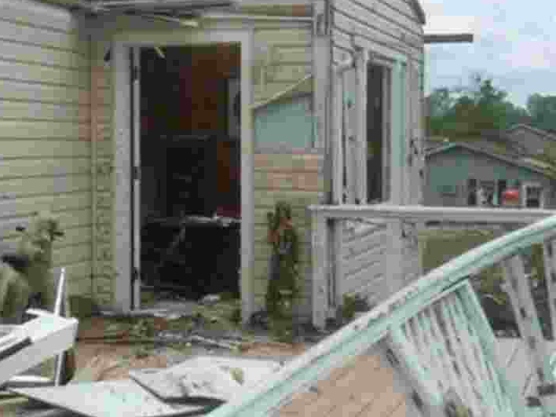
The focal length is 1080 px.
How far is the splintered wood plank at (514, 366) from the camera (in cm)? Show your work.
Edge pixels: (510, 337), (526, 396)
Real size: about 33.6 cm
Apparent size = sqrt((526 - 510)^2 + (396 - 337)^2) = 61 px
Depth = focal length * real size / apparent size = 1080 * 33.6 / 61 = 594.9 cm
